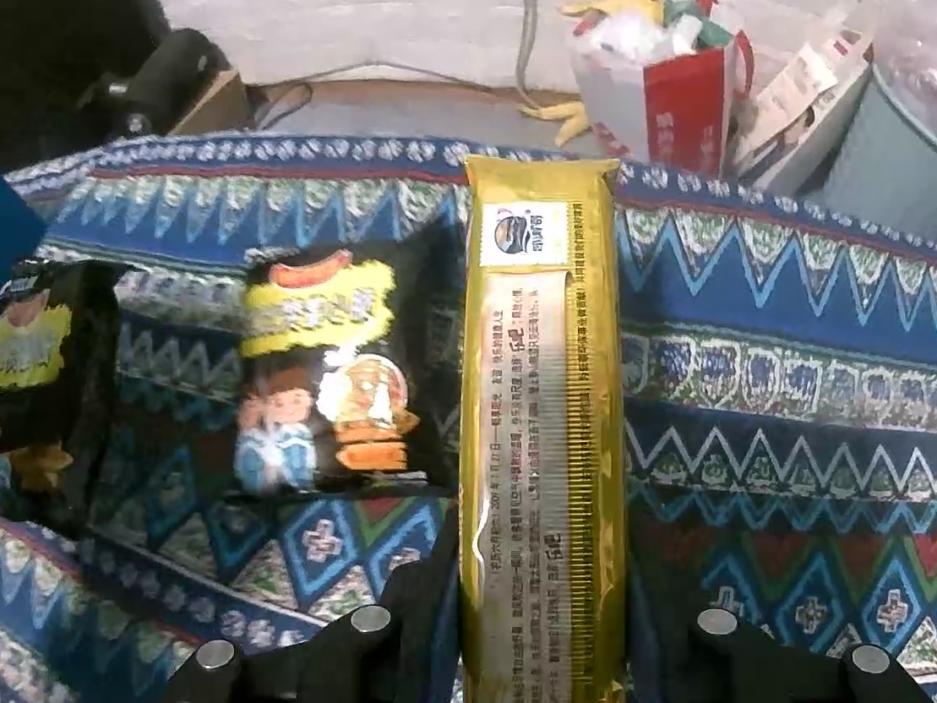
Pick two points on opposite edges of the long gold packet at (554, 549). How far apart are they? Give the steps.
Actual size ≈ 3.0 cm
Edges: (460, 550), (625, 549)
Apparent size = √((625 - 460)² + (550 - 549)²) = 165 px
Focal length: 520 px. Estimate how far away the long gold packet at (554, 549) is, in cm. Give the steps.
Depth = focal length × actual size / apparent size = 520 × 3.0 / 165 = 9.5 cm
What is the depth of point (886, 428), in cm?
17.9
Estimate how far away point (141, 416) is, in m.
0.181
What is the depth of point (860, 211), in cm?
57.4
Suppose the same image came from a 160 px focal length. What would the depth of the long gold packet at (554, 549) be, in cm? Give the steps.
Depth = focal length × actual size / apparent size = 160 × 3.0 / 165 = 2.9 cm
